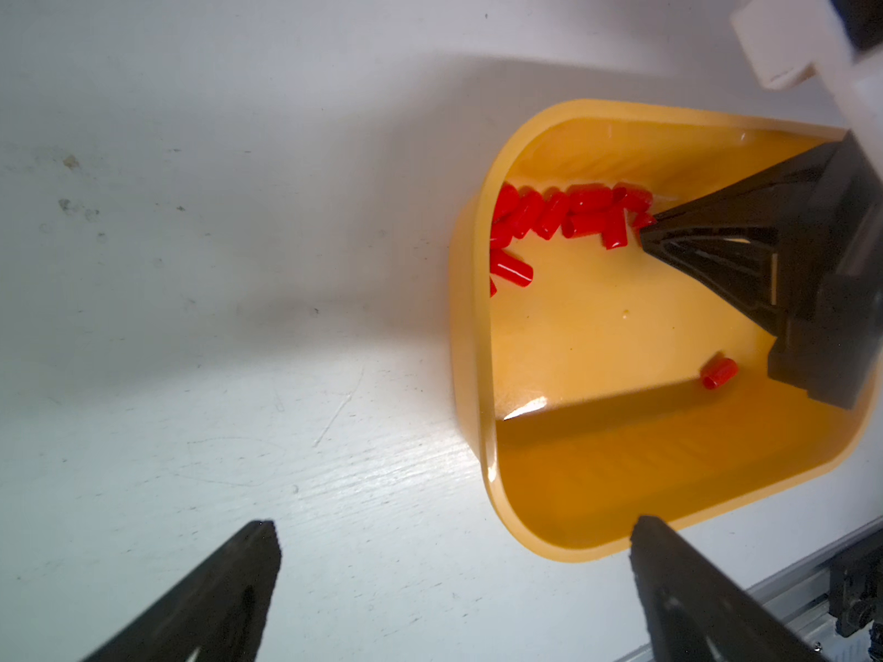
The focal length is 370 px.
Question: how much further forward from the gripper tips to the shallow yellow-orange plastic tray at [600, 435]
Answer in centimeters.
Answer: 10.4 cm

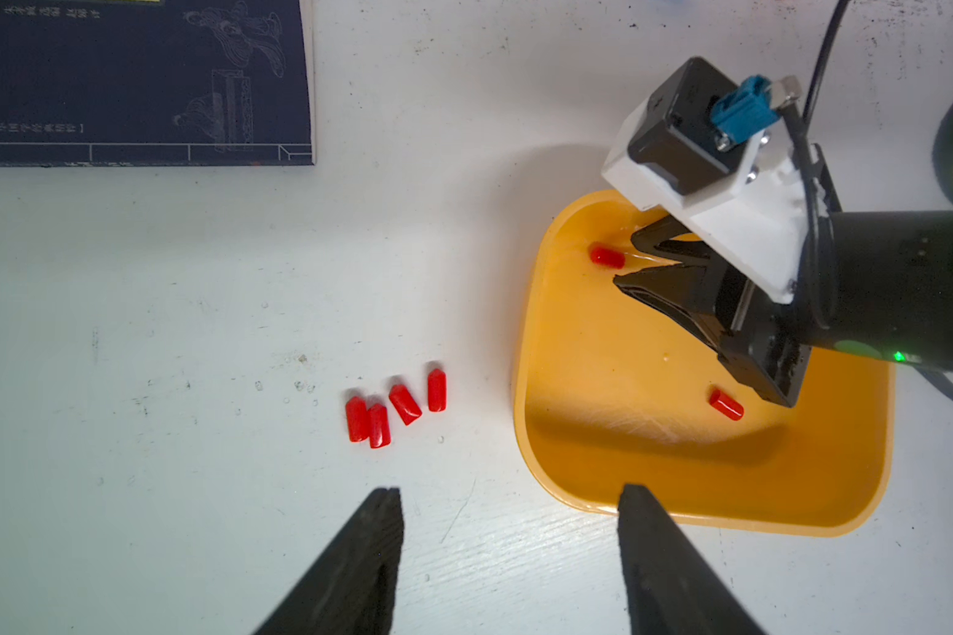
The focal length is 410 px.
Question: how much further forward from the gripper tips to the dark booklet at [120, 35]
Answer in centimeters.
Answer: 20.4 cm

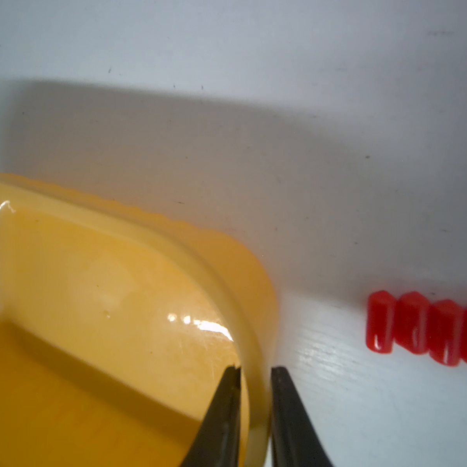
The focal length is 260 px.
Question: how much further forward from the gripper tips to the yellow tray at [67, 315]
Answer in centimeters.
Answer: 7.7 cm

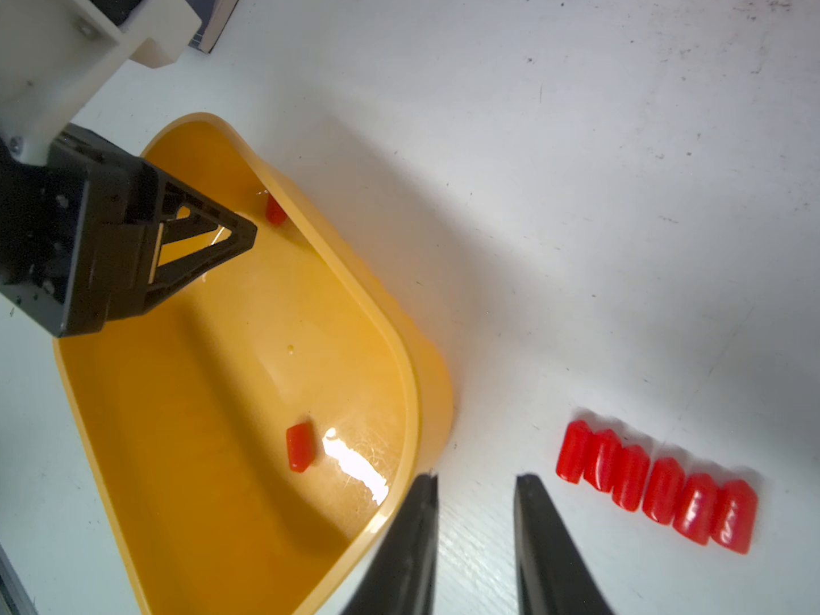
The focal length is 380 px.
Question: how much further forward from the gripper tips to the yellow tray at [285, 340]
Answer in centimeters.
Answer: 13.9 cm

